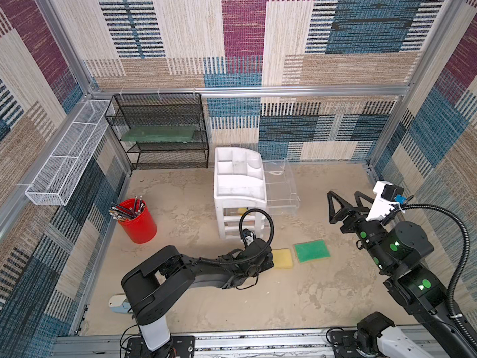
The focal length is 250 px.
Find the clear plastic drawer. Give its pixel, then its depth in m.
(282, 198), 0.934 m
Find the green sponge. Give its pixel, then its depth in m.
(309, 251), 0.930 m
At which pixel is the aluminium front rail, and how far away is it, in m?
(308, 354), 0.746 m
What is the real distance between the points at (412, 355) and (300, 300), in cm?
33.1
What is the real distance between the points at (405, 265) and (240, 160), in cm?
61.6
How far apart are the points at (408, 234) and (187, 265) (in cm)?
42.4
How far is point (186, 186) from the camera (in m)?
1.156
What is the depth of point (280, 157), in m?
1.259
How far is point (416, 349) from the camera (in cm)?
58.1
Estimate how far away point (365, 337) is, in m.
0.660
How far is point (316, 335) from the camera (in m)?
0.785
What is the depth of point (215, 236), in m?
0.976
